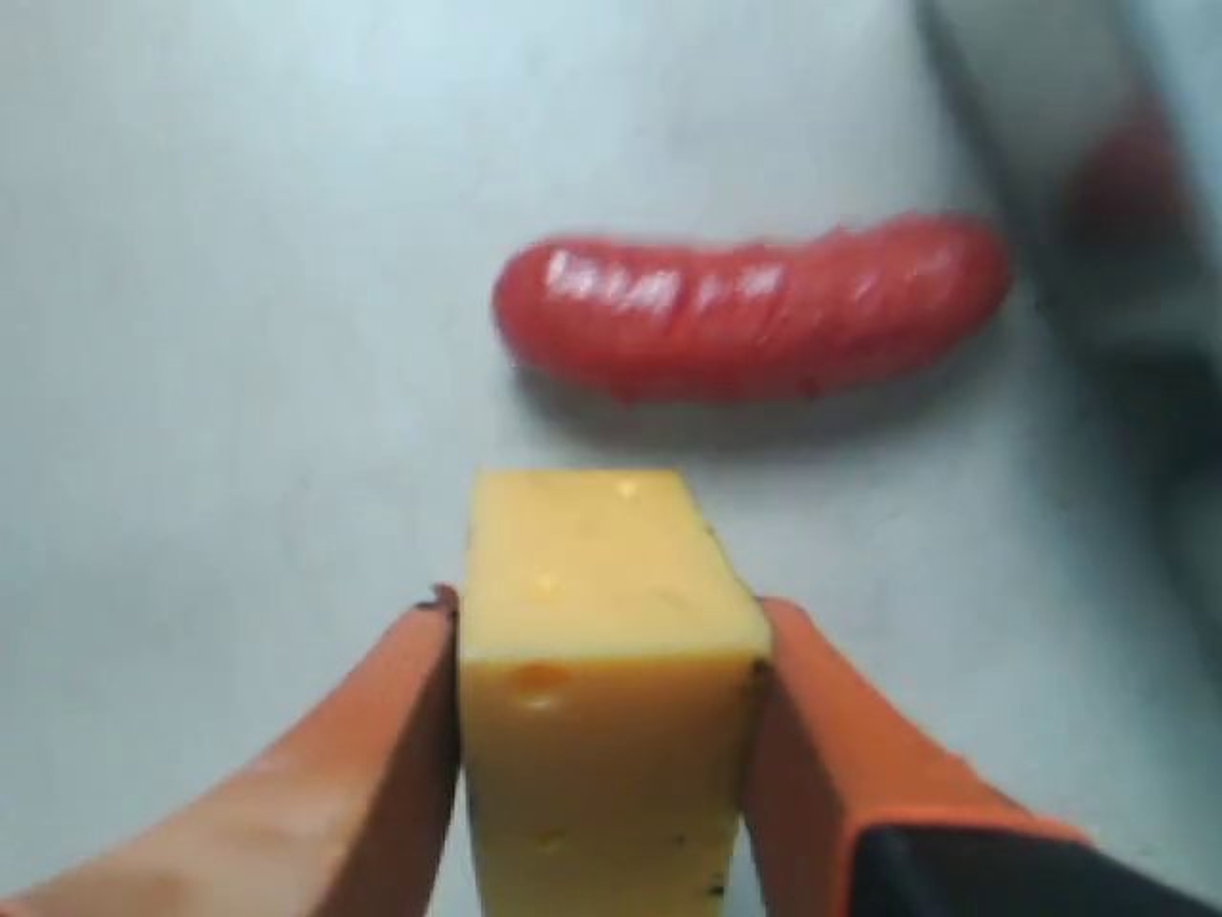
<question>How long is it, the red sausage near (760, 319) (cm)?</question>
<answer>9 centimetres</answer>
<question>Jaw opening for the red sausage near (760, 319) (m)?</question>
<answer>0.03 metres</answer>
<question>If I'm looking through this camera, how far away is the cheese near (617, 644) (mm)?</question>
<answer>100 millimetres</answer>
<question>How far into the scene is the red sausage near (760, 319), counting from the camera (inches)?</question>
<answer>6 inches</answer>
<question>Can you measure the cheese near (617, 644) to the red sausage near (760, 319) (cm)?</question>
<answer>8 centimetres</answer>
